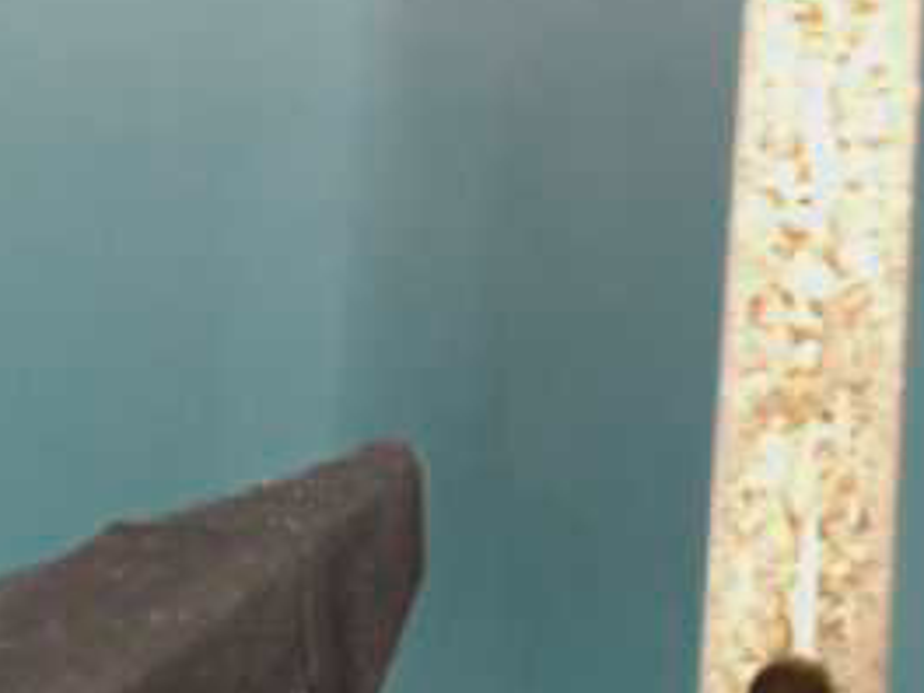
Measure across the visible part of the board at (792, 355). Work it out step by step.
Real size ~ 1.5 cm
Endpoints: (724, 351), (905, 362)
Size in the image = sqrt((905 - 724)**2 + (362 - 351)**2) = 181 px
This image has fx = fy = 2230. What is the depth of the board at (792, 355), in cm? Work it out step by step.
Depth = focal length * real size / size in the image = 2230 * 1.5 / 181 = 18.5 cm
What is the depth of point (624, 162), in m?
0.239
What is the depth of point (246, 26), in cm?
24.0
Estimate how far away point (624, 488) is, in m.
0.233
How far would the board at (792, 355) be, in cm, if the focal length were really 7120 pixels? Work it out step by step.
Depth = focal length * real size / size in the image = 7120 * 1.5 / 181 = 59.0 cm
